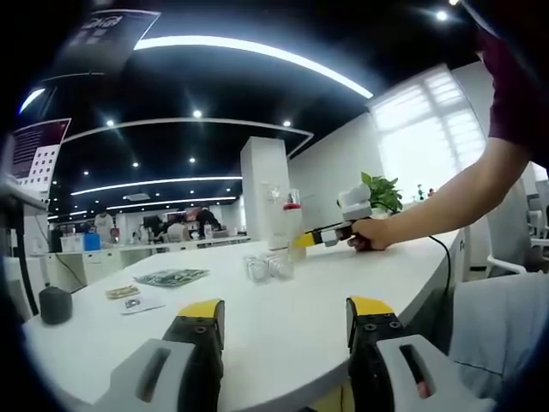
> which is nearer, the flat printed packet @ x=172, y=276 or the potted plant @ x=382, y=193
flat printed packet
> From this vantage point, how far off is the spot at x=367, y=85? Answer in m. Leave out the unit.
1.91
> depth from camera for the spot at x=152, y=85
Answer in m. Leave out the unit.
1.44
> The spot at x=347, y=142 or the spot at x=342, y=81, farther from camera?
spot at x=347, y=142
